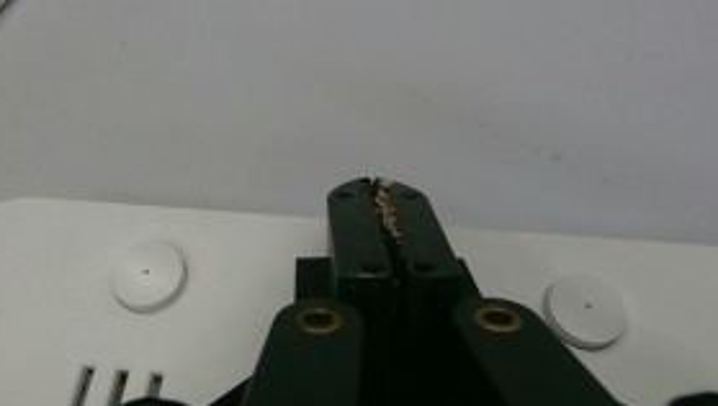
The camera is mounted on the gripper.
Prompt: need distance the surface at column 86, row 80 to the surface at column 171, row 371
In mm, please.
Response: About 115 millimetres.

Prompt: Please give distance of the surface at column 11, row 147 from the surface at column 286, row 132. In mm, please.
Response: About 82 millimetres.

Prompt: How far away from the viewer does the surface at column 86, row 80 sit in mm?
Response: About 174 millimetres.

Prompt: Need depth of the surface at column 286, row 132 from the camera. In mm, please.
Response: About 166 millimetres.

Prompt: Estimate how far the surface at column 284, row 14 lies from the surface at column 428, row 109 in the physical scene. In mm, please.
Response: About 64 millimetres.

Prompt: quick check: the surface at column 428, row 109 or the surface at column 171, row 371 closer to cam?
Response: The surface at column 171, row 371.

Prompt: Does the surface at column 11, row 147 lie beyond 100 millimetres of the camera? Answer yes or no.
Response: Yes.

Prompt: Camera-to-surface at column 284, row 14 range in mm?
Response: About 194 millimetres.

